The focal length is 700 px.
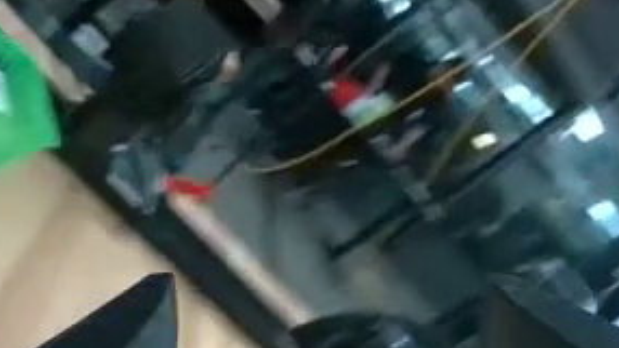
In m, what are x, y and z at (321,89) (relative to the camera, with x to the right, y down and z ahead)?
(0.070, -0.534, 4.504)

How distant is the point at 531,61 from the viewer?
443.3 cm

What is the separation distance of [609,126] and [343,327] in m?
4.538

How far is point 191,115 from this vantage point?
0.610 m

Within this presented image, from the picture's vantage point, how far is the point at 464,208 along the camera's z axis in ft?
15.295

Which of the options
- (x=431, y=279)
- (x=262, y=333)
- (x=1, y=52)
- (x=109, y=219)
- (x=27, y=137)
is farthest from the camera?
(x=431, y=279)

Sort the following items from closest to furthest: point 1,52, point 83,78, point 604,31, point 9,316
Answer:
point 9,316 → point 1,52 → point 83,78 → point 604,31

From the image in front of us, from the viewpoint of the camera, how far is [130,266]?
0.585 meters

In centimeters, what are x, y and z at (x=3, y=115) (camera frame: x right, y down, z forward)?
(-20.1, -3.8, 45.3)

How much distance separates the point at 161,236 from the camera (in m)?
0.638

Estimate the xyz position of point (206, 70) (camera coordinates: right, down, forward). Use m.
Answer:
(-0.084, -0.085, 0.574)

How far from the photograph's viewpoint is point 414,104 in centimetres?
451.4

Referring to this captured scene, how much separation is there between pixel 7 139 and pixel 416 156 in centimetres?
422.0

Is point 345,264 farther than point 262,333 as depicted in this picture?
Yes

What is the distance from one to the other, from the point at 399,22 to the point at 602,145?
4.932ft

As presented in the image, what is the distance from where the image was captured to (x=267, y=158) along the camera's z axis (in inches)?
181.74

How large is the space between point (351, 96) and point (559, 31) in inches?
51.91

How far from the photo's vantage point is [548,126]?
4.515 meters

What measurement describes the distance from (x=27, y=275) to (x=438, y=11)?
4179mm

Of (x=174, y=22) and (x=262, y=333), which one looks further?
(x=262, y=333)

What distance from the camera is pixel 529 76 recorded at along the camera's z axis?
14.611ft

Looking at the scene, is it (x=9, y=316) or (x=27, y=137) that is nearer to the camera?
(x=9, y=316)

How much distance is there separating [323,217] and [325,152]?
0.447m
